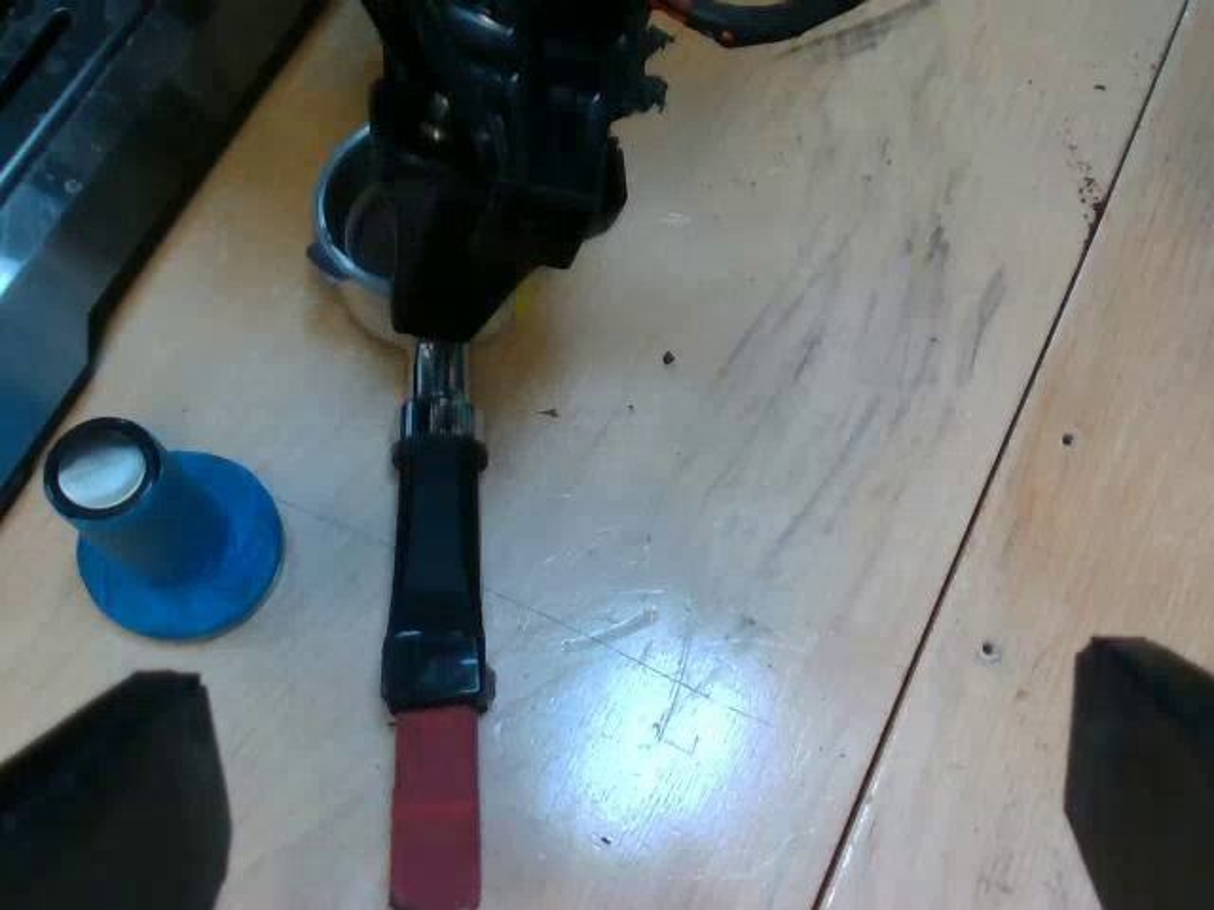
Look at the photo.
what's the camera-frame offset from the metal holder located at (433, 550) to the blue tamper located at (171, 531) (left/right, up/down, forward/back)? Give it in cm.
Answer:
left 5.5 / up 0.6 / back 2.8
Would the blue tamper located at (171, 531) turn out too wide for fingers spreading to 2.4 cm? Yes or no?
Answer:
Yes
